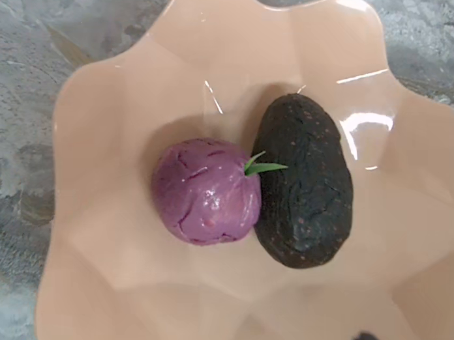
Input: If you stood facing the lens, would the blackish avocado be on your right compared to the purple bumpy fruit @ 204,193?
Output: No.
Input: Copying the photo's arrangement of the purple bumpy fruit @ 204,193 and the blackish avocado onto a shelf, which side would the purple bumpy fruit @ 204,193 occupy, left or right?
Output: Left.
